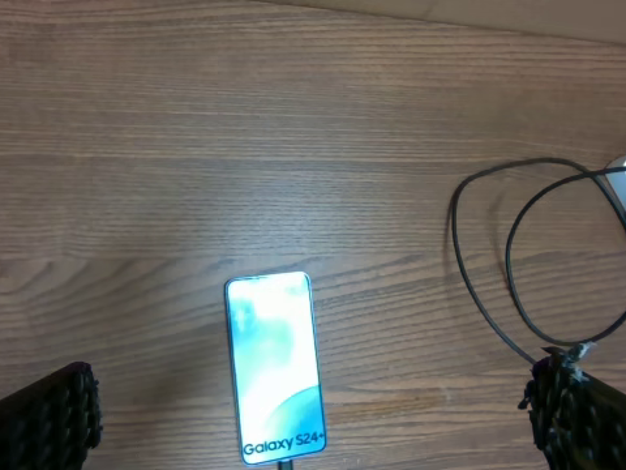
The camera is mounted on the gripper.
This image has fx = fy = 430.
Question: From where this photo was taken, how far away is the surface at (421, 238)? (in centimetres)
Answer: 42.7 centimetres.

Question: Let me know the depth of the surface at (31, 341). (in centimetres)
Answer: 33.1 centimetres.

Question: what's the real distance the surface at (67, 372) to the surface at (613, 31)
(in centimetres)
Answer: 64.4 centimetres.

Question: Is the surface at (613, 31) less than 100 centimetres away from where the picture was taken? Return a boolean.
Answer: True

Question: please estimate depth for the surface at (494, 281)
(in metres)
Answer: 0.442 metres.

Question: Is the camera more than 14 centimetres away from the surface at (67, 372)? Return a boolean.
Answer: False

